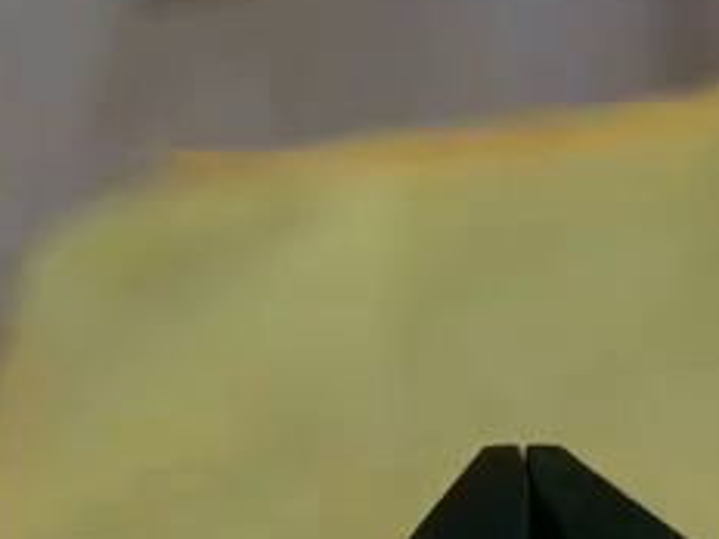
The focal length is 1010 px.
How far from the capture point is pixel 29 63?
23.3 centimetres

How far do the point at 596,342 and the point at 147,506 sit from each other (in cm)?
8.3

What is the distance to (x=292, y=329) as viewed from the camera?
18.5 centimetres

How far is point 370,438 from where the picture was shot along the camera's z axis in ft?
0.562

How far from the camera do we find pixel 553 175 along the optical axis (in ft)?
0.616

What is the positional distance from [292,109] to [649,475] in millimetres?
103

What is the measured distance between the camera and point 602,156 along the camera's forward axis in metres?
0.187

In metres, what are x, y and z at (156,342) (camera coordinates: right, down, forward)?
(-0.037, 0.014, 0.190)

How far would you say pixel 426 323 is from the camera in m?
0.179

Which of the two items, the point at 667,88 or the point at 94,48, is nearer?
the point at 667,88

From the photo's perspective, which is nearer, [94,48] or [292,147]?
[292,147]

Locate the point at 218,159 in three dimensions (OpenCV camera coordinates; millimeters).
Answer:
(-28, -22, 207)

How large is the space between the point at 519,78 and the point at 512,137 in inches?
0.57

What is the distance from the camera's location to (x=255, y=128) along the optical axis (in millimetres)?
209

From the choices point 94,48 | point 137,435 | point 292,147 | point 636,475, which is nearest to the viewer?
point 636,475

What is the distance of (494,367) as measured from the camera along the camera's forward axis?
17.2 centimetres

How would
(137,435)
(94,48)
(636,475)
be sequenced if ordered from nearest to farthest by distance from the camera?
(636,475)
(137,435)
(94,48)

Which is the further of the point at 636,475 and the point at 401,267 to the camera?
the point at 401,267

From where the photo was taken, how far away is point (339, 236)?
0.630 ft

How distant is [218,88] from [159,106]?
0.52 inches

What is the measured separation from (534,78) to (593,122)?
0.053ft

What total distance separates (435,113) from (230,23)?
0.054 metres

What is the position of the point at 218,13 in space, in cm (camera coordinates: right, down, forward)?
(-3.1, -5.6, 22.7)
